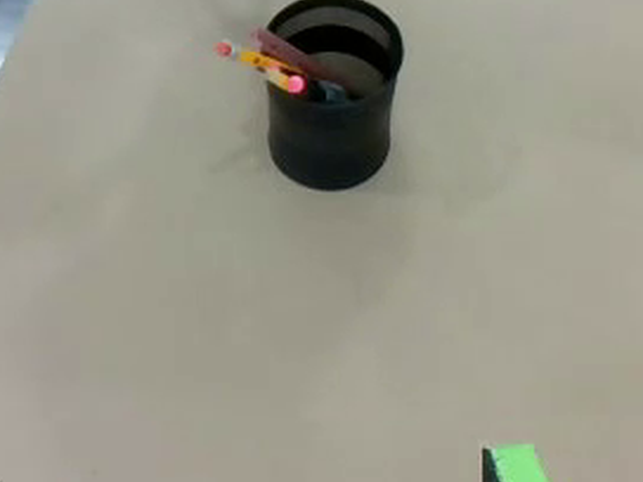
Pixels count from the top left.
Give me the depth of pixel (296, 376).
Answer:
50.8 cm
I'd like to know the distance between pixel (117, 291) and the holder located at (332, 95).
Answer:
18.2 cm
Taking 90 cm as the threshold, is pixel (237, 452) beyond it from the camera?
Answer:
No
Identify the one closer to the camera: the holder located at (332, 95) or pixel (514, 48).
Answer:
The holder located at (332, 95)
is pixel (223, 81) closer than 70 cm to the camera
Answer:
Yes
